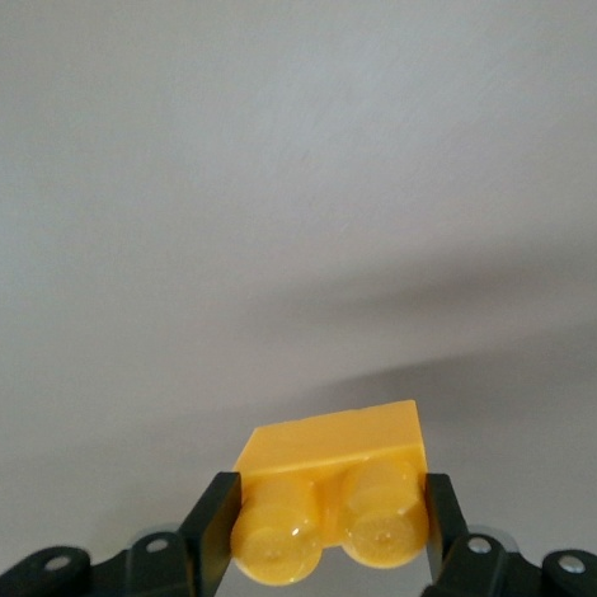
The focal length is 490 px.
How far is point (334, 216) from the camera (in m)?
0.28
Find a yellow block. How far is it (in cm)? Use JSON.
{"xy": [335, 479], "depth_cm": 15.5}
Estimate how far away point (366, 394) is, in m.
0.31
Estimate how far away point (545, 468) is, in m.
0.31
